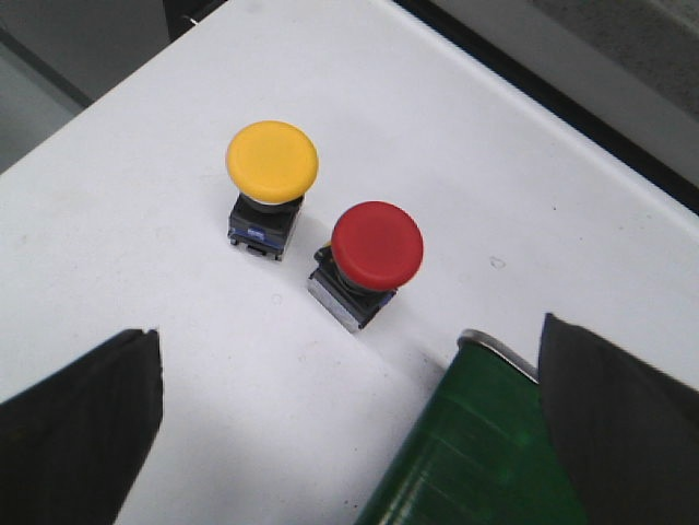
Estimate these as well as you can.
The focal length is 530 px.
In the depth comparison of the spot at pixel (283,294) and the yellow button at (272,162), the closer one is the yellow button at (272,162).
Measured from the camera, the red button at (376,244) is 219 millimetres away.
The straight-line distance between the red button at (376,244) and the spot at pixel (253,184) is 56 millimetres.
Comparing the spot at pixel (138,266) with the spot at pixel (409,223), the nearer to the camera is the spot at pixel (409,223).
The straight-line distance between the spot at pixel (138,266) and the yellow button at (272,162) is 98 millimetres.
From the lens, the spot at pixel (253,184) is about 220 millimetres away.
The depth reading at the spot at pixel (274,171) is 224 millimetres.
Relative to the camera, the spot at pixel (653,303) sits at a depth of 316 millimetres.
